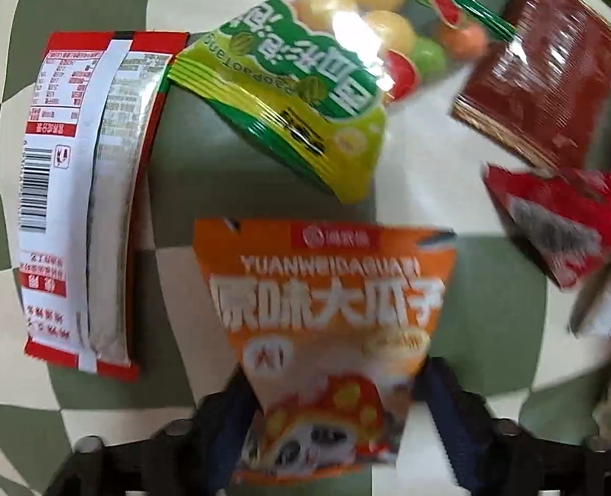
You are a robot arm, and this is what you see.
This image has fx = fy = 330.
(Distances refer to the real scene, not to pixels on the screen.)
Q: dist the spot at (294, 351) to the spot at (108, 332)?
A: 6.5 cm
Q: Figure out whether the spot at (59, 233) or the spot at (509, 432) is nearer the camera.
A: the spot at (509, 432)
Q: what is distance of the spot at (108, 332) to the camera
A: 9.4 cm
